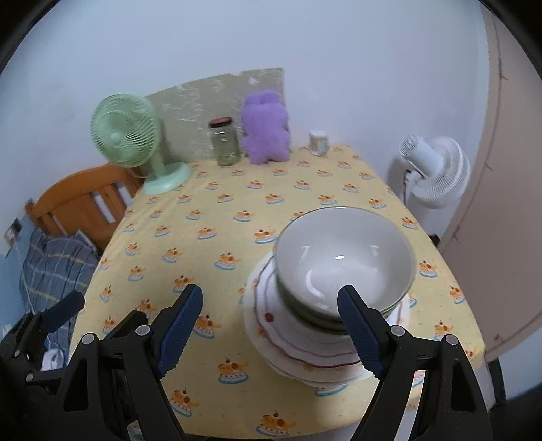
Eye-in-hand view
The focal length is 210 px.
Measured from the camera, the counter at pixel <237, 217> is 42.0 cm away.
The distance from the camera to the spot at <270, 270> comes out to 26.1 cm.
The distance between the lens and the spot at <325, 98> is 55.9 cm.
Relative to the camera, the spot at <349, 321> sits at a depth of 9.5 cm.
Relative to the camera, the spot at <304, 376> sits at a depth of 17.1 cm.
